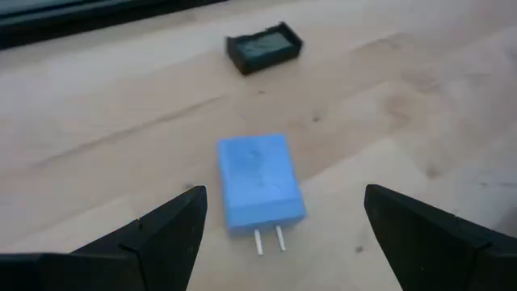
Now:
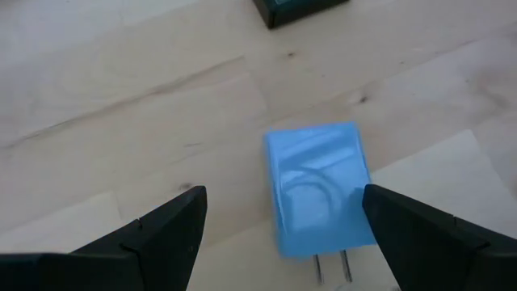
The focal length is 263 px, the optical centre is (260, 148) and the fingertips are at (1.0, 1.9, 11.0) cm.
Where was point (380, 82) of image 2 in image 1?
[325, 108]
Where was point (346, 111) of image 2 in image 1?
[304, 128]
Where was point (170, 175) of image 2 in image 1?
[171, 181]
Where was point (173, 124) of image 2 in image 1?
[173, 144]
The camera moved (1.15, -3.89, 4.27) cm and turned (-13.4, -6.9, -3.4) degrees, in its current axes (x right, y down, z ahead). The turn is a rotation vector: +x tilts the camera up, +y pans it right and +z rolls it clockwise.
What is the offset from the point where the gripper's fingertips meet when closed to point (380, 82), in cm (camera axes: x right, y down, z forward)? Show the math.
Match in image 1: (325, 108)
Lens distortion: small
With the camera's turn undone = (325, 108) rotated by (13.4, 6.9, 3.4) degrees = (370, 44)
Parallax in y = 44 - 82 = -38 px
Pixels from centre = 44 - 148 = -104 px
Depth = (focal length × move down - pixels from centre × move ahead) / parallax = (263 × (-3.89) - (-104) × 4.27) / (-38) = (-1023.07 - (-444.08)) / (-38) = -578.99 / (-38) = 15.2 cm
Right of the camera = (x - centre x) × depth / focal length = (380 - 260) × 15.2 / 263 = 6.9 cm
Down from the camera = (y - centre y) × depth / focal length = (82 - 148) × 15.2 / 263 = -3.8 cm
From the fingertips = (right, down, depth) - fingertips = (6.9, -3.8, 15.2) - (1.0, 1.9, 11.0) = (5.9, -5.7, 4.2) cm
Between the fingers? no
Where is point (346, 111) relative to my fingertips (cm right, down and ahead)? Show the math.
Match in image 1: (304, 128)
Lens distortion: small
With the camera's turn undone = (304, 128) rotated by (13.4, 6.9, 3.4) degrees = (344, 66)
Parallax in y = 66 - 111 = -45 px
Pixels from centre = 66 - 148 = -82 px
Depth = (focal length × move down - pixels from centre × move ahead) / parallax = (263 × (-3.89) - (-82) × 4.27) / (-45) = (-1023.07 - (-350.14)) / (-45) = -672.93 / (-45) = 15.0 cm
Right of the camera = (x - centre x) × depth / focal length = (346 - 260) × 15.0 / 263 = 4.9 cm
Down from the camera = (y - centre y) × depth / focal length = (111 - 148) × 15.0 / 263 = -2.1 cm
From the fingertips = (right, down, depth) - fingertips = (4.9, -2.1, 15.0) - (1.0, 1.9, 11.0) = (3.9, -4.0, 4.0) cm
Between the fingers? no
